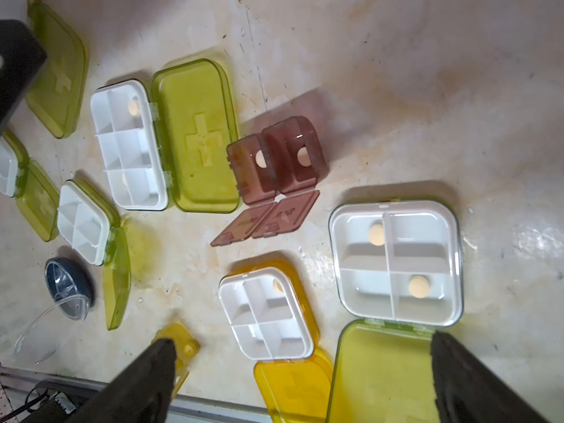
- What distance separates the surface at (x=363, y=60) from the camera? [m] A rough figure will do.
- That's 0.15 m.
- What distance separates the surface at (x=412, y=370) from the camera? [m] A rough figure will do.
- That's 0.18 m.
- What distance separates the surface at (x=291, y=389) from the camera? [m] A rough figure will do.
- That's 0.25 m.
